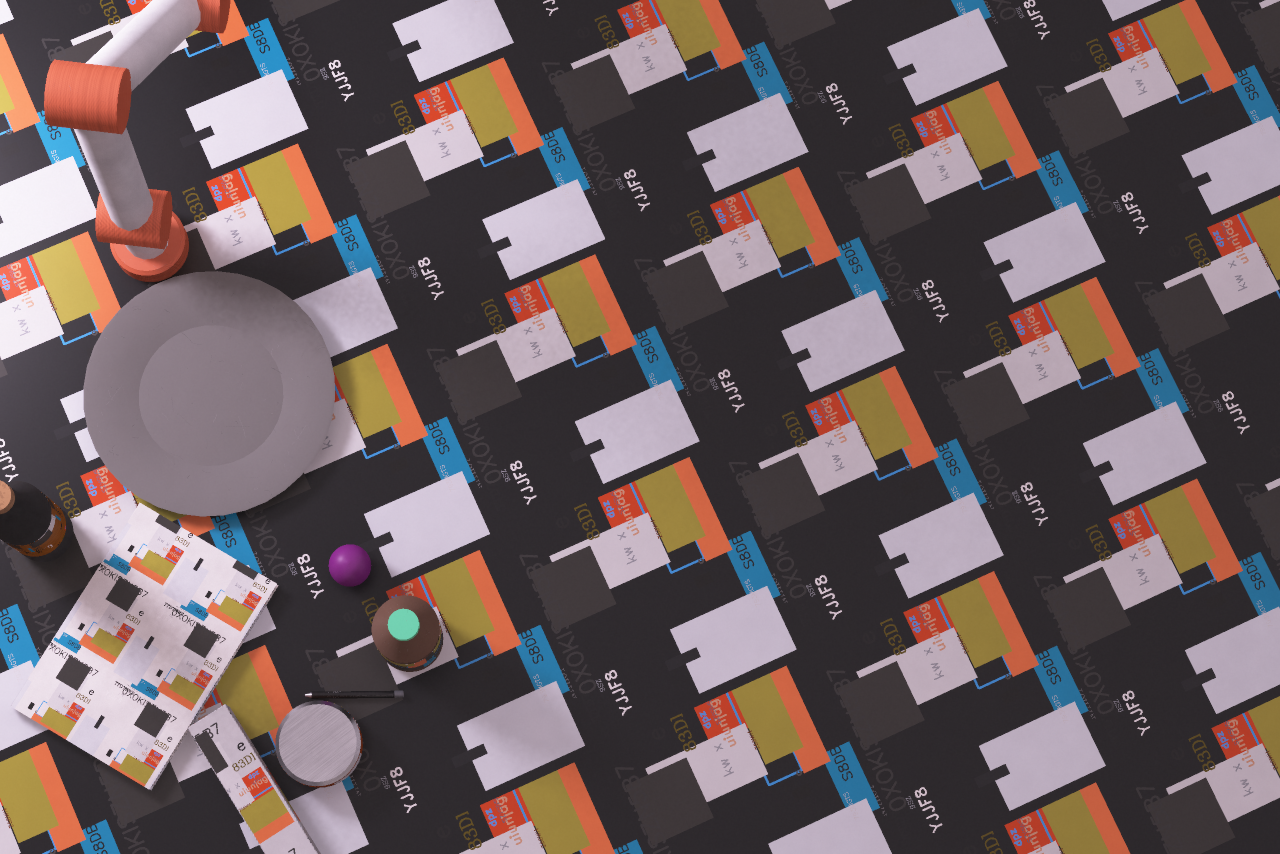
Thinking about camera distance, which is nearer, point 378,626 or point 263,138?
point 378,626

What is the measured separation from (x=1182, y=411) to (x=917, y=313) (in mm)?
296

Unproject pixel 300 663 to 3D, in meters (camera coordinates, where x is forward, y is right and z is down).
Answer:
(2.512, -0.344, 0.240)

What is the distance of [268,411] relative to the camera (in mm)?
2556

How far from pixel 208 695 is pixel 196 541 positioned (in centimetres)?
15.6

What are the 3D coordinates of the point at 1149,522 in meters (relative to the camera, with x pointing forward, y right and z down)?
(2.574, 0.529, 0.099)

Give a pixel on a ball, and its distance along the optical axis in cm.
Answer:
[349,565], 249.0 cm

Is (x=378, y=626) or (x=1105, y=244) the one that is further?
(x=1105, y=244)

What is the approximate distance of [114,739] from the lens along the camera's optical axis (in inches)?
97.51

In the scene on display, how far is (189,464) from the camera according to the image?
2.54 m

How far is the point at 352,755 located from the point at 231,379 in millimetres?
412

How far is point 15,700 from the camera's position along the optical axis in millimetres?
2480

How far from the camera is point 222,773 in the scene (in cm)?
244.8

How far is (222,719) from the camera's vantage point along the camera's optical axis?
2.46m

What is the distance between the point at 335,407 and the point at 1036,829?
83.6 cm

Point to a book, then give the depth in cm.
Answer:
[144,646], 249.6 cm

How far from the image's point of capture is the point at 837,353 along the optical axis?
2.60 metres

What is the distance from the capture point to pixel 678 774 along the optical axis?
2.51 metres
